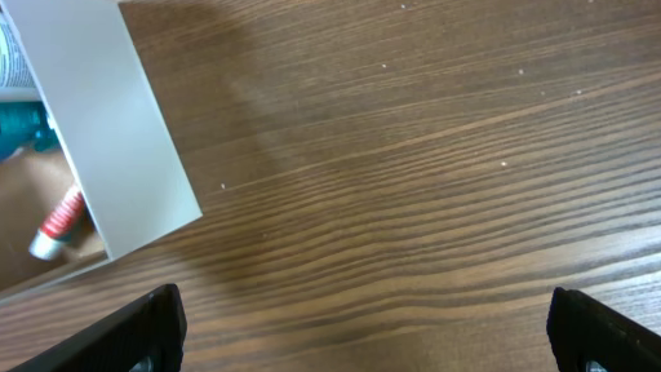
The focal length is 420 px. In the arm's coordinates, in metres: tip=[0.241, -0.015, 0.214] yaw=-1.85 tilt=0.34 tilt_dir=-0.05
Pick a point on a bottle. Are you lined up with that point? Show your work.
Bottle: at (0, 82)
Where the gripper would land: (402, 169)
Error right in the image ≈ -0.228 m
Error up in the image ≈ 0.059 m
Image right, in the arm's axes = (cos(yaw), sin(yaw)) = (cos(-1.85), sin(-1.85)) = (-0.276, -0.961)
Image up, in the arm's axes = (-sin(yaw), cos(yaw)) = (0.961, -0.276)
Move = error right × image right + error up × image up = -0.228 × (-0.276, -0.961) + 0.059 × (0.961, -0.276) = (0.120, 0.203) m
Target = tip + move = (0.241, -0.015) + (0.120, 0.203) = (0.361, 0.188) m
Length of the move = √(0.120² + 0.203²) = 0.236 m
Lined up (within 0.02 m)? 0.236 ≥ 0.02, so no
